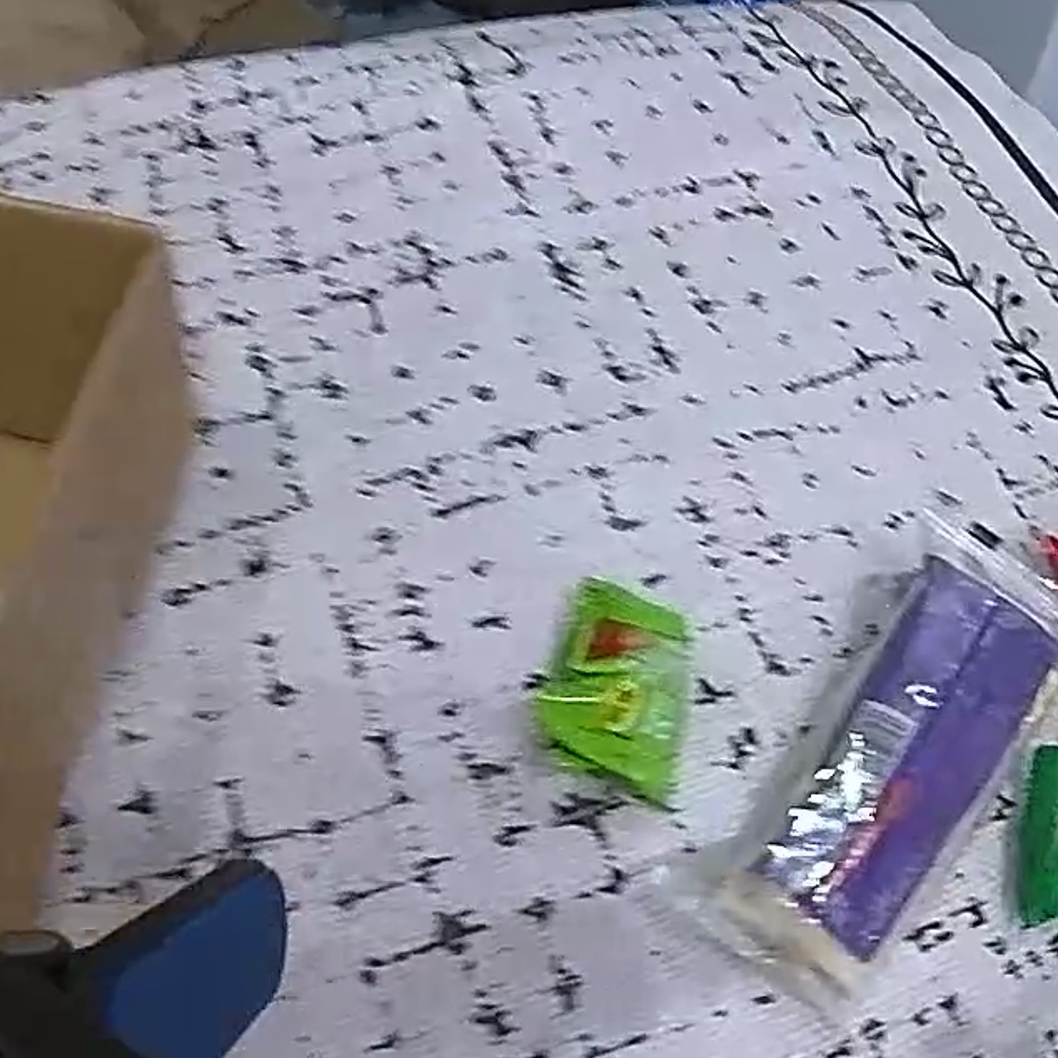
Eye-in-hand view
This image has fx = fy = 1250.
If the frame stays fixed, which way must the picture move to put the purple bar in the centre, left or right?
Left.
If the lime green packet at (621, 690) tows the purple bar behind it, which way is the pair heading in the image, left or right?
Left.
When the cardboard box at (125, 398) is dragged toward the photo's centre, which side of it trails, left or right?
Left.
